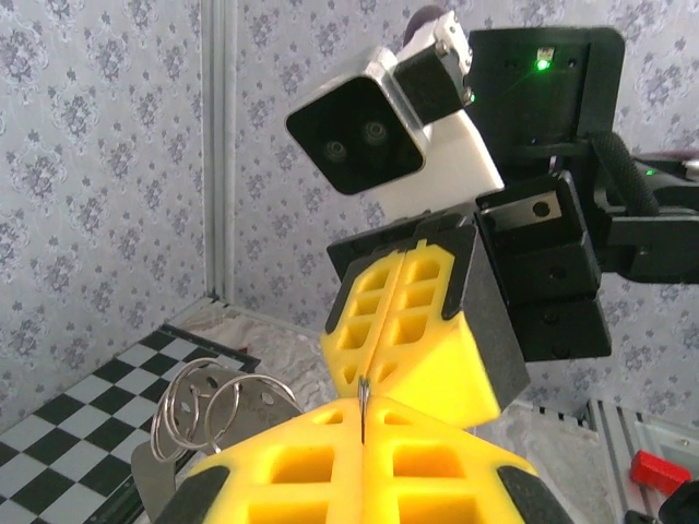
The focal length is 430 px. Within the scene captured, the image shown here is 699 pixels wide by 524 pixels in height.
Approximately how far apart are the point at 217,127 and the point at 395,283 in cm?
70.5

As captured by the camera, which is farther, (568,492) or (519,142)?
(568,492)

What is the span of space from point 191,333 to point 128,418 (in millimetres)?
178

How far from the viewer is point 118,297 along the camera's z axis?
26.18 inches

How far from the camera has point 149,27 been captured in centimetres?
59.0

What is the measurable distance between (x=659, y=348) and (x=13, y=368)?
905 mm

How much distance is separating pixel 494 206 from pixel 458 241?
3.0 cm

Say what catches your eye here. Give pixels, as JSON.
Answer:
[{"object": "keyring", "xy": [362, 389]}]

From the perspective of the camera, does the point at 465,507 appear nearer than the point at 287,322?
Yes

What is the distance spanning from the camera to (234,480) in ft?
0.200

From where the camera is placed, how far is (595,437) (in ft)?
2.109

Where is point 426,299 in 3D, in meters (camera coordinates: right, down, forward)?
(0.022, 0.011, 0.130)

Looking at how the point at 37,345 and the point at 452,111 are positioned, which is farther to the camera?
the point at 37,345

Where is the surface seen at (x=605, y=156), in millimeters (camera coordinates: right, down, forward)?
(119, -50, 202)

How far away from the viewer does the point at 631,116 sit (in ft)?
1.854

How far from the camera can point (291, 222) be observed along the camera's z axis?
80.1cm

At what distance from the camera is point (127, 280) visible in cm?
67.3

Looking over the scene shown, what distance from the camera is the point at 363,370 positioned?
0.120 metres
